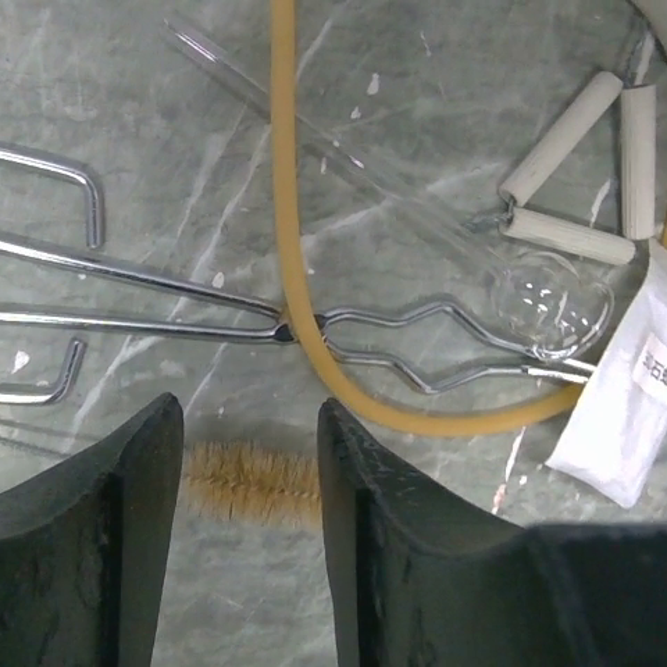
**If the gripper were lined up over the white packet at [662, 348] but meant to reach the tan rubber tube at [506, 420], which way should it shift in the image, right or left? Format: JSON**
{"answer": "left"}

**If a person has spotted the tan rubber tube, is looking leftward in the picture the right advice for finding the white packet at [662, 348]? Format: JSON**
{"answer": "no"}

